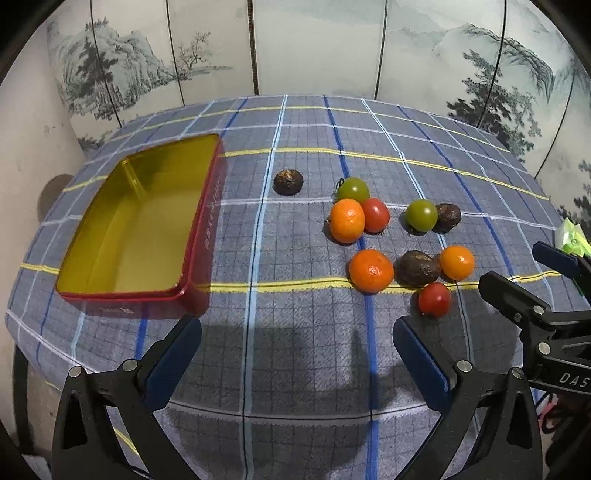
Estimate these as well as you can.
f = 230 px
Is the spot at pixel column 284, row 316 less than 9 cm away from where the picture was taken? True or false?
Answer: False
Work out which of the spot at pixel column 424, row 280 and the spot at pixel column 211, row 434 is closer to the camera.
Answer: The spot at pixel column 211, row 434
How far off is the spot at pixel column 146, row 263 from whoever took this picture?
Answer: 21 cm
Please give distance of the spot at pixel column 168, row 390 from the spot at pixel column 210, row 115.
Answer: 56 cm
